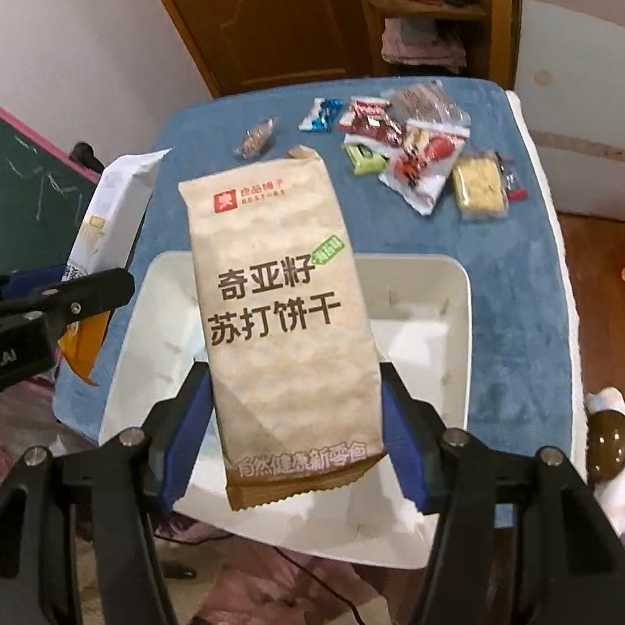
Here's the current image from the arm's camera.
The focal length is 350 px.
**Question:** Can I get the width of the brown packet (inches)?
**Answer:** about 2.2 inches

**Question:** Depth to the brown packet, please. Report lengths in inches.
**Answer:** about 4.5 inches

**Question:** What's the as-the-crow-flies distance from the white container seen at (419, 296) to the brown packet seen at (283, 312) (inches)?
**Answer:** about 9.6 inches

